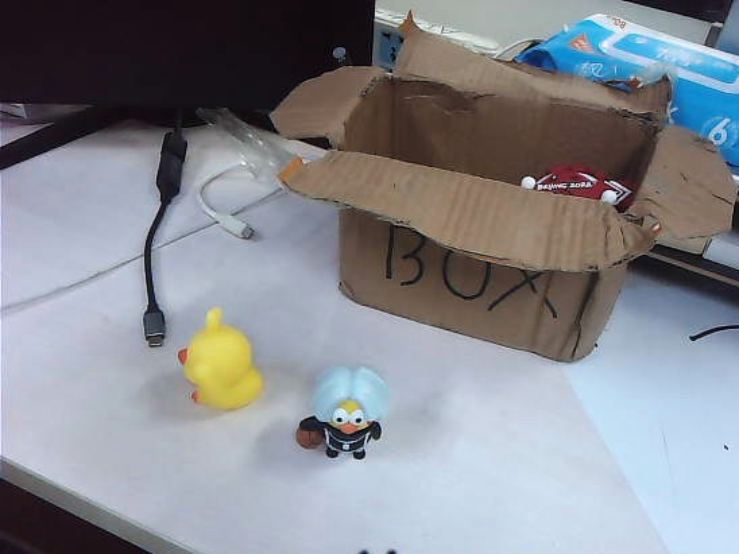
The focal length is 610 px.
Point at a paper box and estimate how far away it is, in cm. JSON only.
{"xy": [448, 245], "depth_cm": 32.5}
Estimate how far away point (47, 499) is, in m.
0.330
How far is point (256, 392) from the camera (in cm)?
37.2
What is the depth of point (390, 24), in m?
0.682
